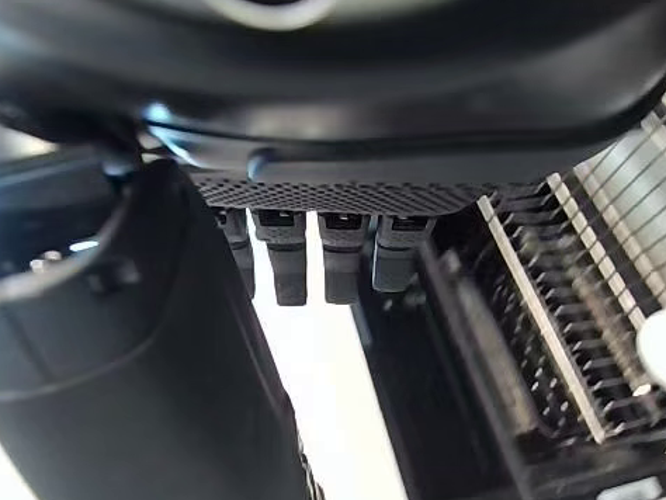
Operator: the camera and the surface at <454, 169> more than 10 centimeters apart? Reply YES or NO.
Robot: NO
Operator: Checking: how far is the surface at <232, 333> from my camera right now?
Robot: about 6.4 centimeters
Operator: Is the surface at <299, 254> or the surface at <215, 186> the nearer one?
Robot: the surface at <215, 186>
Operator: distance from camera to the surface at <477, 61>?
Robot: about 5.1 centimeters
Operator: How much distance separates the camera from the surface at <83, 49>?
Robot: about 4.6 centimeters
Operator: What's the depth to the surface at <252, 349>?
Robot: about 6.8 centimeters
